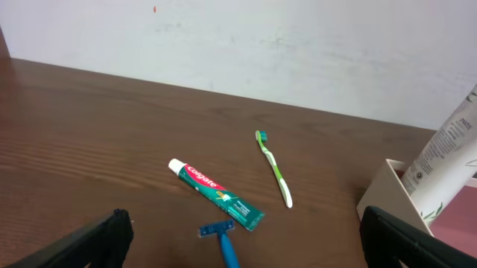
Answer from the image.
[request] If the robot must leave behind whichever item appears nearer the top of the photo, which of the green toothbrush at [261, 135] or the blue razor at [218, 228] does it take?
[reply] the blue razor
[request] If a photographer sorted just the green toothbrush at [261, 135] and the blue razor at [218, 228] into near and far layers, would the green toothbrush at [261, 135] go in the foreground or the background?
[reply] the background
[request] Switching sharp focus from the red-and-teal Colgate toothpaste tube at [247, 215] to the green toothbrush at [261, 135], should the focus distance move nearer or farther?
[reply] farther
